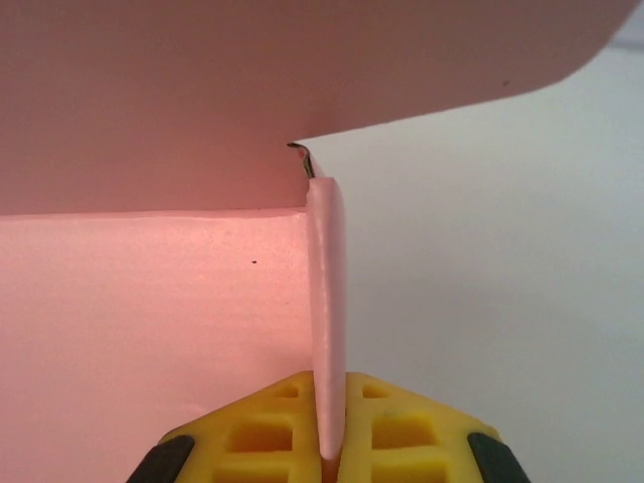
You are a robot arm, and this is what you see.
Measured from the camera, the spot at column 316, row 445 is 6.2 centimetres away.
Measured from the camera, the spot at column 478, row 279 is 27.1 centimetres away.
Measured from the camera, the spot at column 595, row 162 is 30.9 centimetres away.
